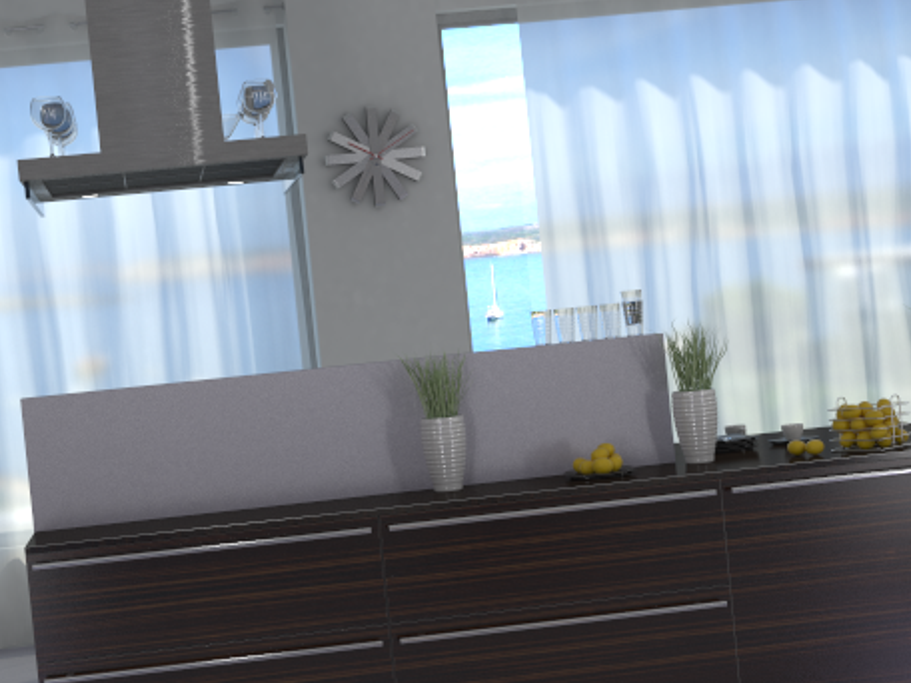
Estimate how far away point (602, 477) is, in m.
5.852
